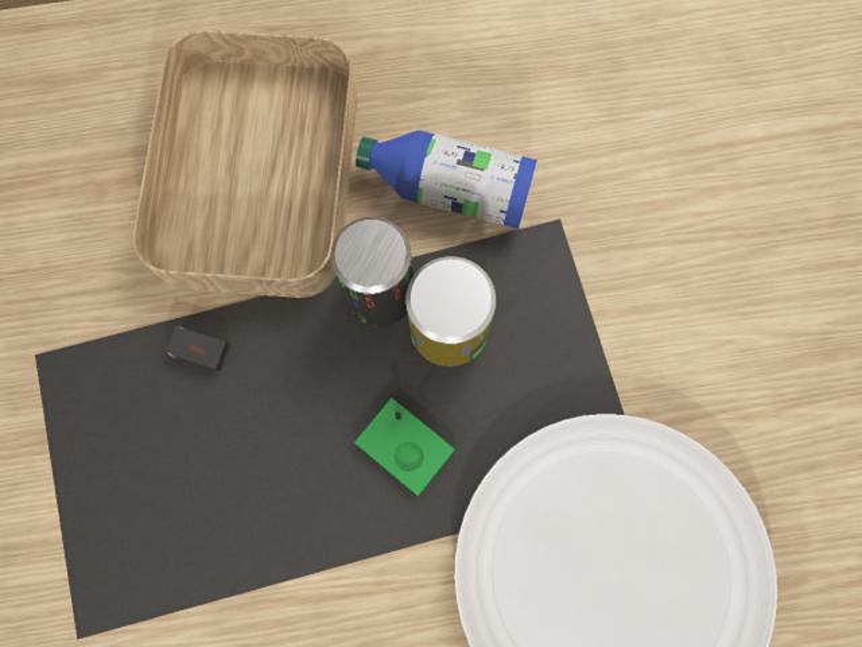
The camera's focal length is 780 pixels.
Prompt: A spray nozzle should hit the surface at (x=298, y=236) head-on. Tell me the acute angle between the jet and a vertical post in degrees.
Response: around 0 deg

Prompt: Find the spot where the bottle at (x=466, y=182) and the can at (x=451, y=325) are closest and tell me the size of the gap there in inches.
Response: around 3 inches

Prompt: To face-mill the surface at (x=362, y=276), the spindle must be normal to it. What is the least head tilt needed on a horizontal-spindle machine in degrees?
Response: around 90 deg

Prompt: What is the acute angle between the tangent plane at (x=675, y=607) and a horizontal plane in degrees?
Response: around 0 deg

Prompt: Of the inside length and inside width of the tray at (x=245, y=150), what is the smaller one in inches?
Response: around 7 inches

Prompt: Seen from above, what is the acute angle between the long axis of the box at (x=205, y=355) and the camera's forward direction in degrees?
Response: around 70 deg

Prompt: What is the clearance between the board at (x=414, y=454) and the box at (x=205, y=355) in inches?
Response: around 6 inches

